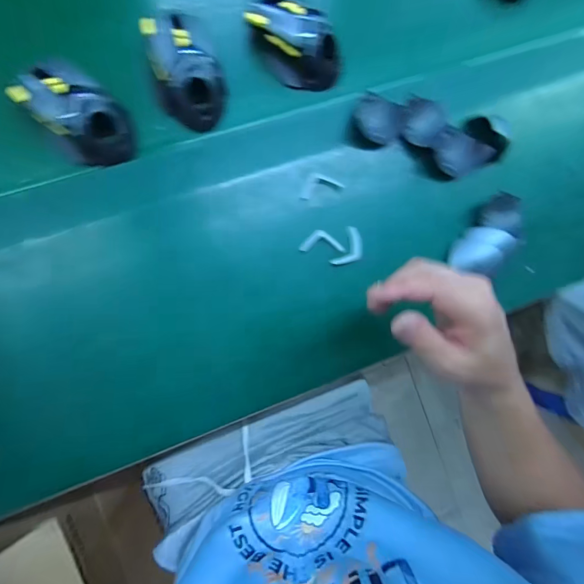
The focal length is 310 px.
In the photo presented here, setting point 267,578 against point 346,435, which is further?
point 346,435

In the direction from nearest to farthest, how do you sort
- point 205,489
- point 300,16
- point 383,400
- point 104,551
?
point 300,16, point 205,489, point 104,551, point 383,400

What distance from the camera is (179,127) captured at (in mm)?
329

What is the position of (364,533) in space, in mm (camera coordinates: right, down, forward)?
(68, 226, 292)

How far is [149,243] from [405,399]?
1003 millimetres

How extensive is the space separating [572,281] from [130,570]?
0.930 meters

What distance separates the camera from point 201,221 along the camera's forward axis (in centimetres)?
36.2

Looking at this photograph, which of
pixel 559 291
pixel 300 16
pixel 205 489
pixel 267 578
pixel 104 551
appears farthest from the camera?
pixel 104 551

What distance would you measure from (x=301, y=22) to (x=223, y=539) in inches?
20.94

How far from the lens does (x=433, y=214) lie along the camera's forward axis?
1.209 ft

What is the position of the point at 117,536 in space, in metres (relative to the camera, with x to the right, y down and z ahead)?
(-0.362, 0.506, 0.637)

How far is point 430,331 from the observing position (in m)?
0.224

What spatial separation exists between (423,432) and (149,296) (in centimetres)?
100.3

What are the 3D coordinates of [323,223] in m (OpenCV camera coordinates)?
(0.036, -0.078, 0.349)

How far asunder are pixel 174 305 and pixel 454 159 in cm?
37.2

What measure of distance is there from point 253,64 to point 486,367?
1.278ft

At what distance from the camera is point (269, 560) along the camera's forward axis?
28.7 cm

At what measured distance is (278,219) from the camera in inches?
13.73

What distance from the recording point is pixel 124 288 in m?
0.368

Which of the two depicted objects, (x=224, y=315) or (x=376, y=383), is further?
(x=376, y=383)

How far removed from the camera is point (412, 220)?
36.5 cm

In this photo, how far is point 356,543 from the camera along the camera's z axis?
286 mm

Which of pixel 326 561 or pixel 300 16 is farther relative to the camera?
pixel 300 16
